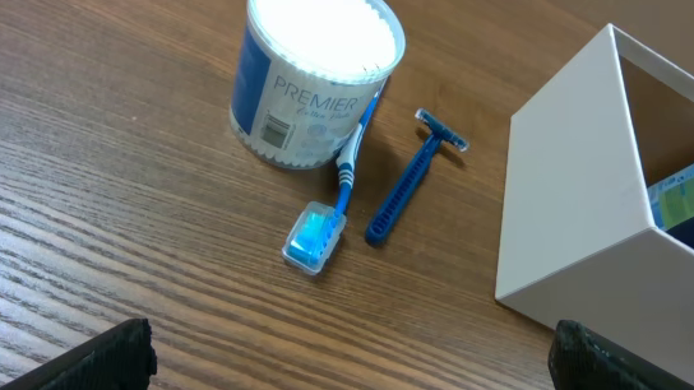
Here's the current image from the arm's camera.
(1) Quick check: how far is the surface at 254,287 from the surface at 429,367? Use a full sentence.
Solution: Between the surface at 254,287 and the surface at 429,367, the distance is 9.9 centimeters.
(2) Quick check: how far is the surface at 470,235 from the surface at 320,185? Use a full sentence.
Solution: Between the surface at 470,235 and the surface at 320,185, the distance is 10.4 centimeters.
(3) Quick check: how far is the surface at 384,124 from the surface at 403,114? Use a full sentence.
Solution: Between the surface at 384,124 and the surface at 403,114, the distance is 2.3 centimeters.
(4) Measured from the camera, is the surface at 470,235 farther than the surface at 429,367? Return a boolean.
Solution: True
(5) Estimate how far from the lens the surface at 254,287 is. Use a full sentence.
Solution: The camera is separated from the surface at 254,287 by 20.2 centimeters.
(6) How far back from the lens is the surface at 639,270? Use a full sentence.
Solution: The surface at 639,270 has a depth from the camera of 18.9 centimeters.
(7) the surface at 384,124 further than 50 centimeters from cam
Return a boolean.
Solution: False
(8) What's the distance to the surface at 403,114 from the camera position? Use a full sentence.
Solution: In camera coordinates, the surface at 403,114 has a depth of 31.0 centimeters.
